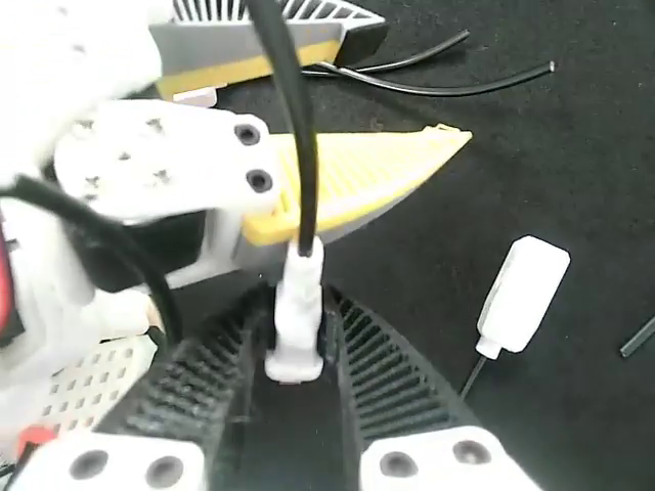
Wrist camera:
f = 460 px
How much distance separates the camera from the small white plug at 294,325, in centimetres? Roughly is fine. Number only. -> 12
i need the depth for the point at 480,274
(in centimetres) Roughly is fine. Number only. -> 23
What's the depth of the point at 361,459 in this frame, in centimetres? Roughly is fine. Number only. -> 7
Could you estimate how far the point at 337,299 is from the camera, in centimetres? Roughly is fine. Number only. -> 12
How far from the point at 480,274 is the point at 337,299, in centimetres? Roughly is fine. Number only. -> 13
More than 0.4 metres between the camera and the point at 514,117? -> no
